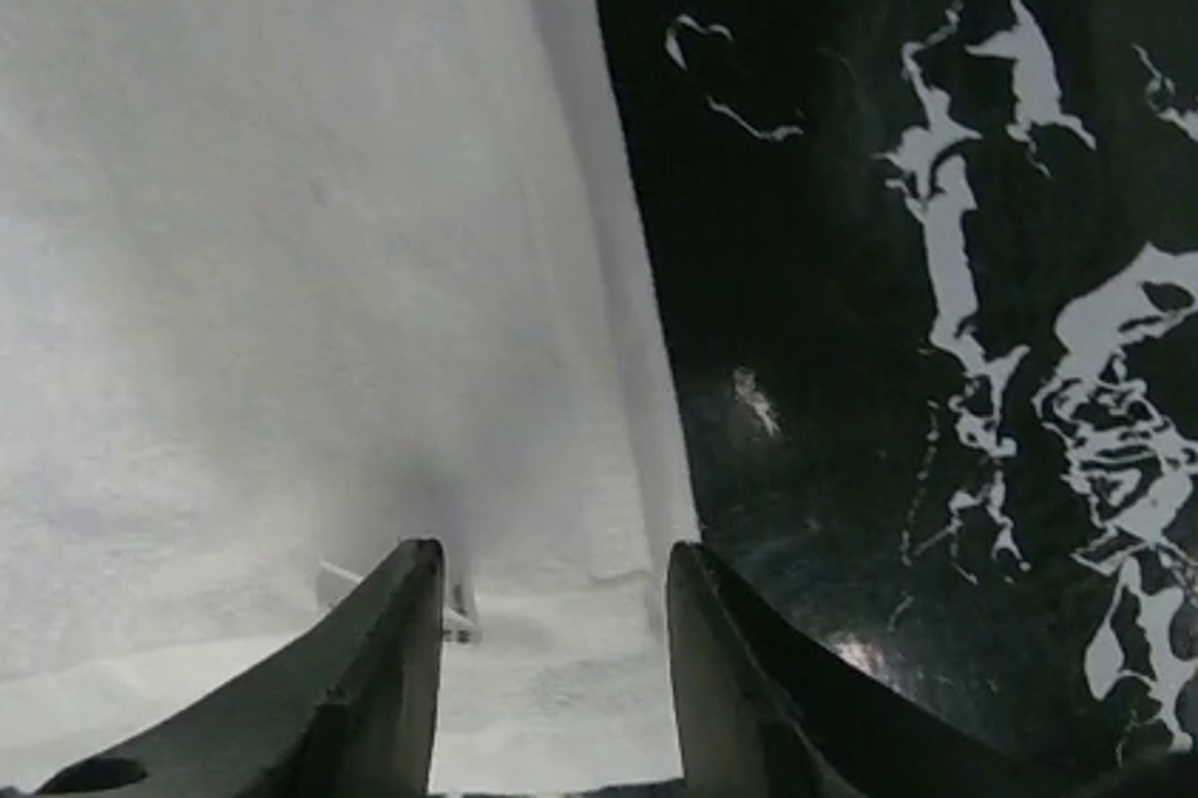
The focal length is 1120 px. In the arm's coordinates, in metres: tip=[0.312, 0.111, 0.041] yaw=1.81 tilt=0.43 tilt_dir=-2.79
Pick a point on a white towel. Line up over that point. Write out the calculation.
White towel: at (146, 237)
Going straight down, the gripper lands at: (563, 470)
Gap right in the image ~ -0.062 m
Gap up in the image ~ 0.037 m
Image right, in the arm's axes = (cos(yaw), sin(yaw)) = (cos(1.81), sin(1.81)) = (-0.237, 0.972)
Image up, in the arm's axes = (-sin(yaw), cos(yaw)) = (-0.972, -0.237)
Move = gap right * image right + gap up * image up = -0.062 * (-0.237, 0.972) + 0.037 * (-0.972, -0.237) = (-0.021, -0.069) m
Target = tip + move = (0.312, 0.111) + (-0.021, -0.069) = (0.291, 0.042) m
Distance to move = sqrt((-0.021)**2 + (-0.069)**2) = 0.072 m
Lined up to begin with (within 0.02 m)? 0.072 >= 0.02, so no
